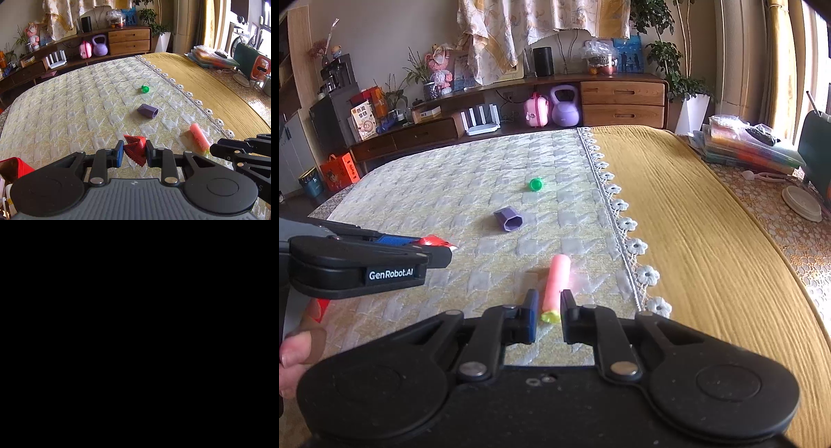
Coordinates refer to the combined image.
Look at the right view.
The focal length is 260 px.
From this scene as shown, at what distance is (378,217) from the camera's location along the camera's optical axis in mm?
341

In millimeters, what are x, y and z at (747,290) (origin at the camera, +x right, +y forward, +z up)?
(174, 175, -49)

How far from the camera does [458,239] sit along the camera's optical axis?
0.271 metres

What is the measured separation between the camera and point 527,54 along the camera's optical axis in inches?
55.39

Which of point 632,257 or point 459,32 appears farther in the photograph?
point 459,32

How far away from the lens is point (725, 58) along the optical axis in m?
0.981

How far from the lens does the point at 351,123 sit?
1582 mm

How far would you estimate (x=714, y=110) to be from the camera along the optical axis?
1306 mm

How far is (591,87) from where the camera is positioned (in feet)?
4.212

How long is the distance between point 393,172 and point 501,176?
0.867 feet

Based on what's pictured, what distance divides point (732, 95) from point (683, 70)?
0.348 meters

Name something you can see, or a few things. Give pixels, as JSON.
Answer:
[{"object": "pink cylinder", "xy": [555, 286]}]

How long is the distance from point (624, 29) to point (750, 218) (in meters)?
1.496

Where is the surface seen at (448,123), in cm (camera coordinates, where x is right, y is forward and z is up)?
(-68.1, 151.5, 75.5)

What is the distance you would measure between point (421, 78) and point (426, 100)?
191 millimetres

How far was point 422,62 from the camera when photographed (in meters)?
1.478

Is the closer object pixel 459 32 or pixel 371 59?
pixel 459 32

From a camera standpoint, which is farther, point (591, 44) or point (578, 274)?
point (591, 44)
